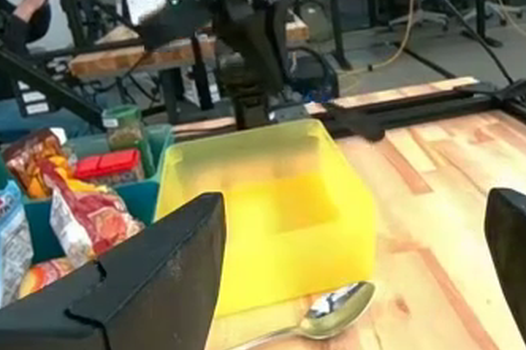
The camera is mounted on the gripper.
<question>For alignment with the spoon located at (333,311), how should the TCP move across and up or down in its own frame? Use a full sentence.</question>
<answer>To line the gripper up with the spoon located at (333,311) in its own frame, it should move 1 mm right and 202 mm down.</answer>
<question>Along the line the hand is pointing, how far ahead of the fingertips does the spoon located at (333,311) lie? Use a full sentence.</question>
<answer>The fingertips would come level with the spoon located at (333,311) after a forward move of 218 mm.</answer>
